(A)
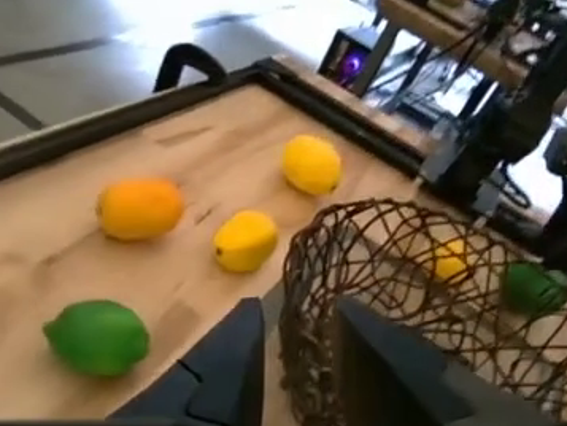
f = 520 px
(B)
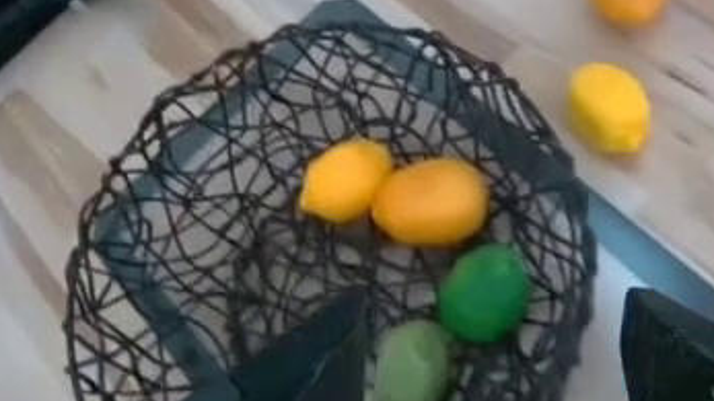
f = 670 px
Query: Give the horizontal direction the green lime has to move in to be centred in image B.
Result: left
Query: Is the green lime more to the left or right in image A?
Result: left
